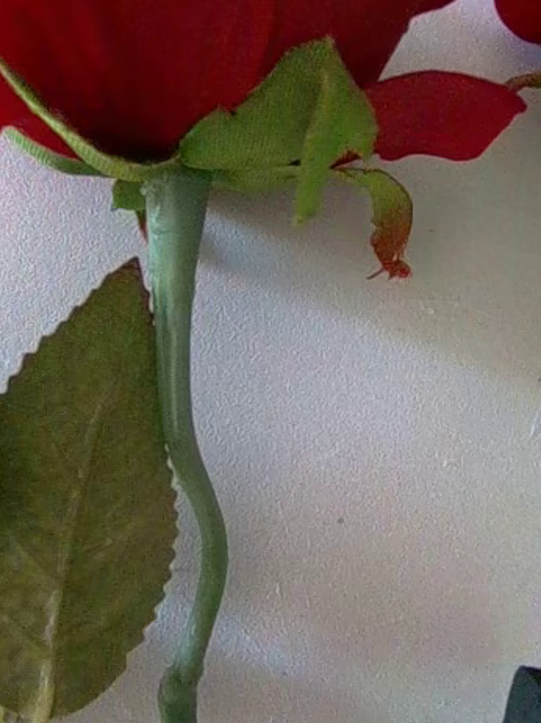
Where along the depth axis is pixel <394, 535>, counting from the camera?
Answer:
around 4.6 inches
Distance from camera to pixel <240, 462>: does it exceed 7 inches? Reply YES or NO.
Answer:
NO
What's the depth to pixel <533, 535>?
Answer:
around 4.9 inches
